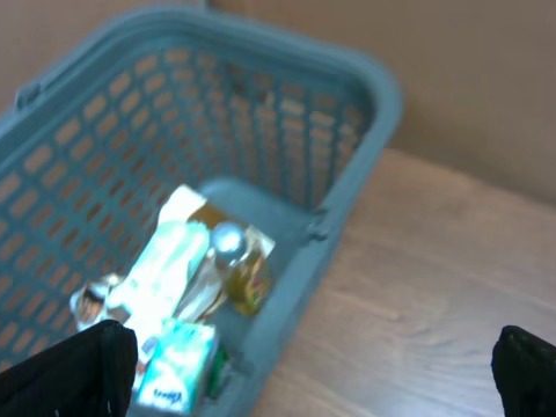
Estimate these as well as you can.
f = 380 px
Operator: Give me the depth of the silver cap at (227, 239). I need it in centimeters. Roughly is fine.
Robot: Approximately 36 cm.
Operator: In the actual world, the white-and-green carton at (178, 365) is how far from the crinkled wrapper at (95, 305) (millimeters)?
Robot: Roughly 178 mm.
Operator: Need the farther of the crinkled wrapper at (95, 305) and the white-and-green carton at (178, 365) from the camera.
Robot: Probably the crinkled wrapper.
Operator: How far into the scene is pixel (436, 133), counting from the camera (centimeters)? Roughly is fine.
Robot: Its depth is about 57 cm.
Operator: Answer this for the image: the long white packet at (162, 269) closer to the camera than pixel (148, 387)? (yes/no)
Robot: No.
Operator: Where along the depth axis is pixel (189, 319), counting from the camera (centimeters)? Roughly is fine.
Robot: I'd say 44 cm.
